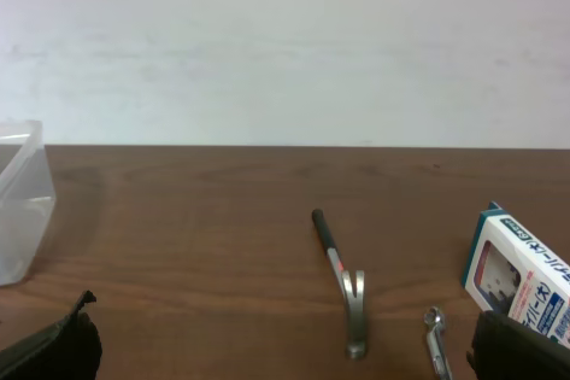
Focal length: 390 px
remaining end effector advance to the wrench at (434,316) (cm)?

It's 17.8 cm.

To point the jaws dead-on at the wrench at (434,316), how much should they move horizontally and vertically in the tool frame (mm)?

The gripper should go 123 mm right and 146 mm down.

